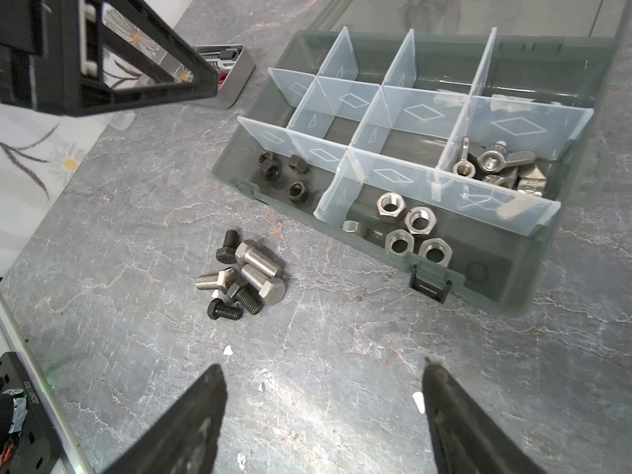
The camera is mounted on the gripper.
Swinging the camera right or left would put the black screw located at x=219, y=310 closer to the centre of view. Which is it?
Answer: left
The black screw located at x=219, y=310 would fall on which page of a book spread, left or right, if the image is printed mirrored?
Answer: right
